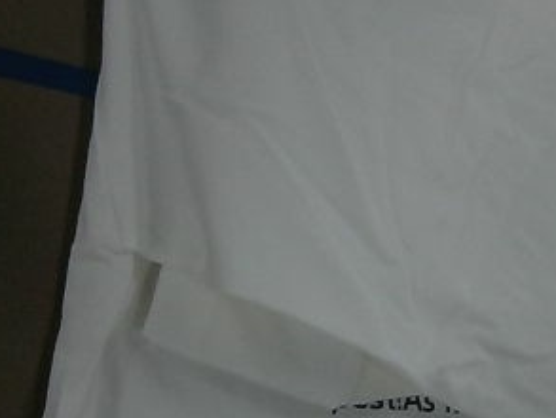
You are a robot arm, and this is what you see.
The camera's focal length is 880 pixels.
In this image, the depth of pixel <382, 75> is roughly 13.2 in.
The range from the camera to pixel <361, 299> is 12.4 in.
The depth at pixel <203, 141> is 12.2 in.
Taking depth into account, pixel <80, 278> and pixel <234, 325> are 2.1 in apart.
Of pixel <418, 147> and pixel <80, 278>, the one with the larger depth is pixel <418, 147>.
